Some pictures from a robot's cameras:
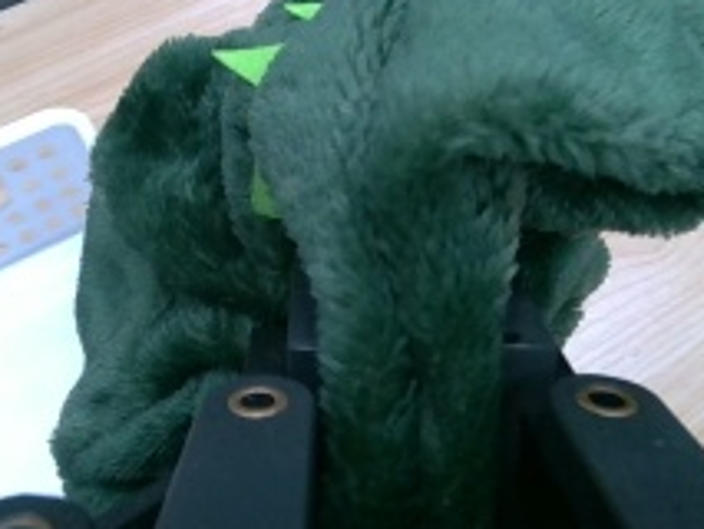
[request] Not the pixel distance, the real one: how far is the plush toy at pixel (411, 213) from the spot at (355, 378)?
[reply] Estimated: 1.8cm.
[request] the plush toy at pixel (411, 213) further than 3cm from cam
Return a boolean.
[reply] True
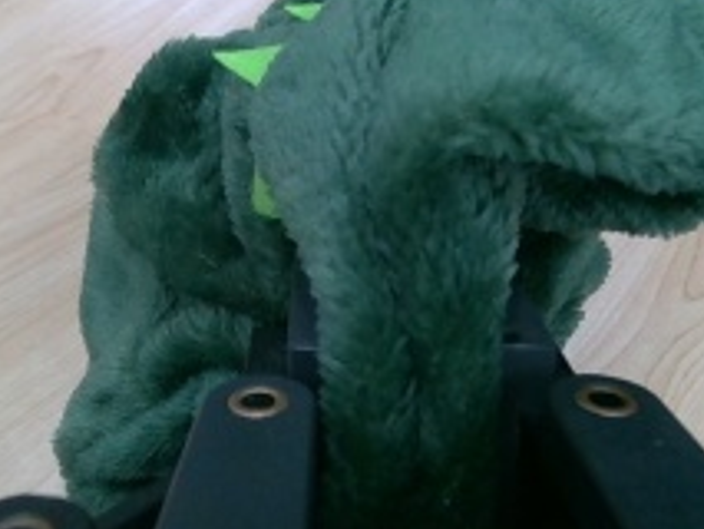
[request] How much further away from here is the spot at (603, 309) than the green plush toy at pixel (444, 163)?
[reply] 21.9cm.
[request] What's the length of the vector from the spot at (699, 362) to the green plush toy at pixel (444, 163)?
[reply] That's roughly 24.9cm.
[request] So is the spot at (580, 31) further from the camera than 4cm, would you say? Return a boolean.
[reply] True
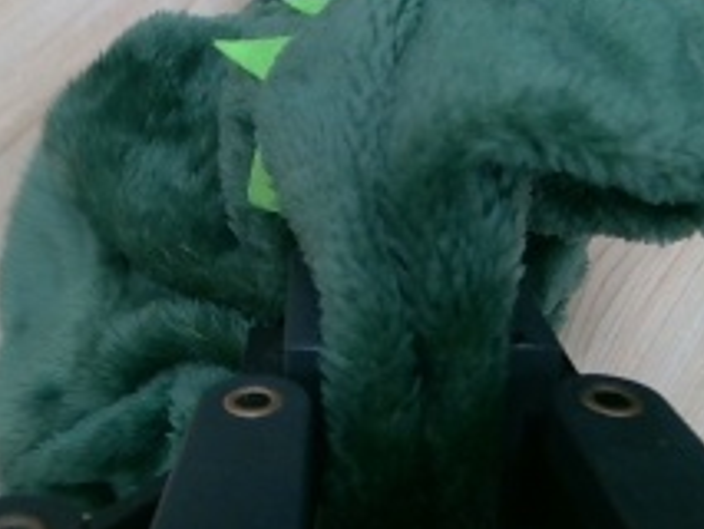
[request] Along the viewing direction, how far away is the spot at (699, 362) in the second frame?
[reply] Depth: 28.2cm.
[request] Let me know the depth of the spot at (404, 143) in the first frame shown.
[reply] That's 7.0cm.
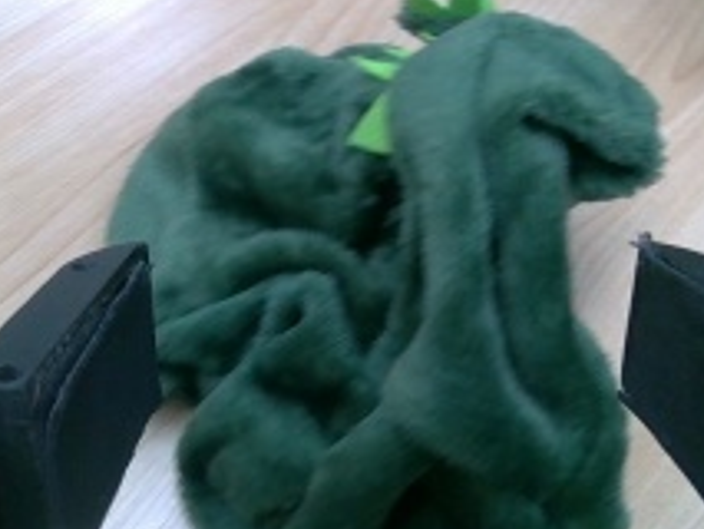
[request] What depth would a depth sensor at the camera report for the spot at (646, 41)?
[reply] Roughly 28.8cm.
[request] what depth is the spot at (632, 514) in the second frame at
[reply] About 6.0cm from the camera.
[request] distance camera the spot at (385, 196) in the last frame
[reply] 18.8cm from the camera.
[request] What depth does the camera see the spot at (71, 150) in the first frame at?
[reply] 32.7cm or so.
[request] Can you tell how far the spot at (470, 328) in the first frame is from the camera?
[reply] 7.3cm, roughly.
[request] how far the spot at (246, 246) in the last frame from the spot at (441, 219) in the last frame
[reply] About 6.4cm apart.
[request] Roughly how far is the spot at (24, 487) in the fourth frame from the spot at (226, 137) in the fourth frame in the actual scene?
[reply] Somewhere around 14.2cm.
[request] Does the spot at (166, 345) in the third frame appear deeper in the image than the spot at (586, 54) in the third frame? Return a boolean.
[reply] True
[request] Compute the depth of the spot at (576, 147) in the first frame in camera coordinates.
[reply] 6.9cm from the camera.
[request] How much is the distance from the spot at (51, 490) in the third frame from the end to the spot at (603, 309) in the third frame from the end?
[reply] 21.9cm
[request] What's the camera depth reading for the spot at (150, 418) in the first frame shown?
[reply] The spot at (150, 418) in the first frame shown sits about 10.8cm away.
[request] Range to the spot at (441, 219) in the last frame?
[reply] Roughly 14.7cm.
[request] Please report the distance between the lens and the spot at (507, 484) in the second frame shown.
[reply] It's 8.0cm away.
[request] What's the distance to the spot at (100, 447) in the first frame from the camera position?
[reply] It's roughly 10.9cm from the lens.
